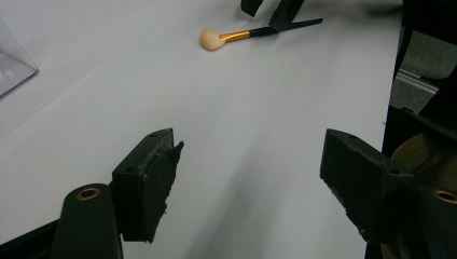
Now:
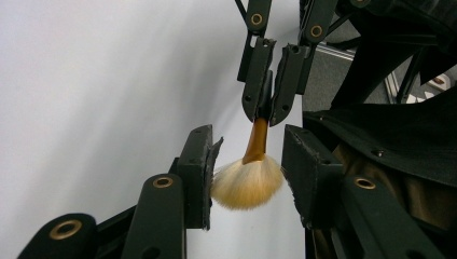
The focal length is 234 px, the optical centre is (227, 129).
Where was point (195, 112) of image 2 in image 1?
[295, 47]
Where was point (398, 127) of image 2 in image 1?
out of view
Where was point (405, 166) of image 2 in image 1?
out of view
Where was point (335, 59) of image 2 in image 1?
[429, 95]
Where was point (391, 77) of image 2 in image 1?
out of view
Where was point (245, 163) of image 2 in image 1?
moved
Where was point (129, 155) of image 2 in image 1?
[239, 60]
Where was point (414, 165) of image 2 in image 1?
out of view
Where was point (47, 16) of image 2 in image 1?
out of view
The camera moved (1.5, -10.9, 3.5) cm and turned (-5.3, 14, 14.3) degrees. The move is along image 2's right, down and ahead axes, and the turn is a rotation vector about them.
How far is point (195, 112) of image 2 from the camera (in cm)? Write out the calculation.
Same point in image 1: (295, 47)
Lens distortion: small
Without the rotation = (295, 47) rotated by (5.3, -14, -14.3) degrees = (213, 17)
Shift in y = 17 - 112 = -95 px
Pixels from centre = 17 - 129 = -112 px
Depth = (focal length × move down - pixels from centre × move ahead) / shift = (234 × (-10.9) - (-112) × 3.5) / (-95) = (-2550.6 - (-392)) / (-95) = -2158.6 / (-95) = 22.7 cm
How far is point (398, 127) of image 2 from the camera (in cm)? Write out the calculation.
Same point in image 1: out of view, so can't triangulate
Depth ≈ 31.2 cm
